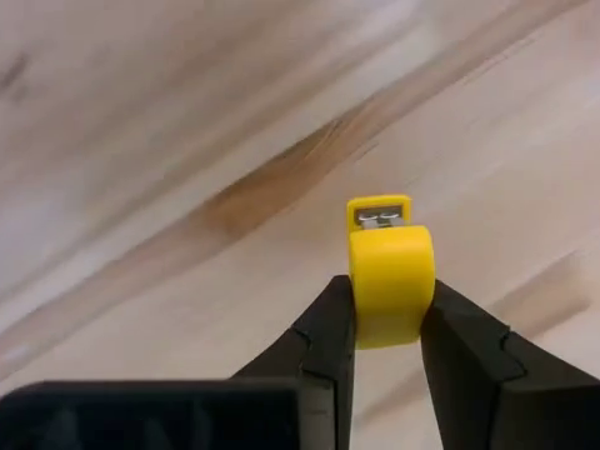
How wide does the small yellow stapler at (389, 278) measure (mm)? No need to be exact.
18 mm
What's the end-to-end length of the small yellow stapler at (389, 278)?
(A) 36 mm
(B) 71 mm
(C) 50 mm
A
